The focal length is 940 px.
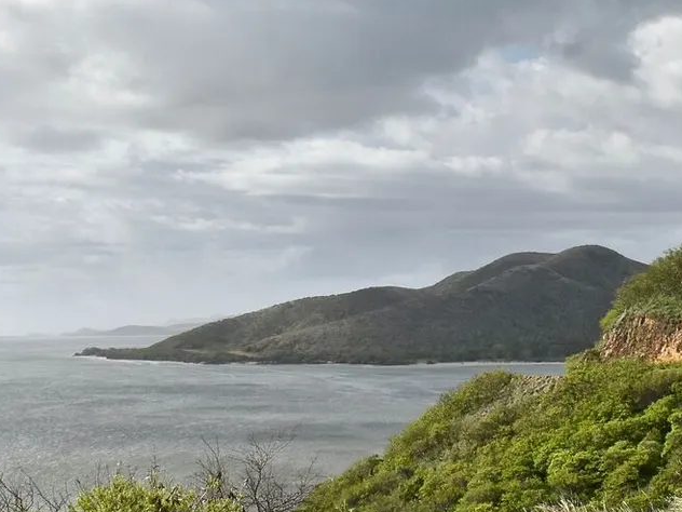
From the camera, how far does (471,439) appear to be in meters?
29.4

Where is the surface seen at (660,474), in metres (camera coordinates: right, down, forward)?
(7.20, 4.94, 20.89)

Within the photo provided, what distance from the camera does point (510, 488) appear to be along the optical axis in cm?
2427

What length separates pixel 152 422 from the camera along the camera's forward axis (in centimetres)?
6087

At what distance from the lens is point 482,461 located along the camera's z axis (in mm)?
26803

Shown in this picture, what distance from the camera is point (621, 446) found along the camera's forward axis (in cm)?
2307

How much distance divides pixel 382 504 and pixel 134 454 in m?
22.2

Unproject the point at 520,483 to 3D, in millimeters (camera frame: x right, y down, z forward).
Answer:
(4701, 5954, 24332)

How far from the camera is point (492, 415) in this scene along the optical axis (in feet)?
98.6

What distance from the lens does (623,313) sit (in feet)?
111

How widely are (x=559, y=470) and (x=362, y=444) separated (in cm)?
2686

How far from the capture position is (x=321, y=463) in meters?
43.2

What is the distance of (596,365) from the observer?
30.9m

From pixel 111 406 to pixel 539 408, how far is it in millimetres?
52160

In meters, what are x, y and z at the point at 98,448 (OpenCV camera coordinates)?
(-12.68, 10.21, 49.77)

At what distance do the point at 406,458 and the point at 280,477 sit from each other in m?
9.30
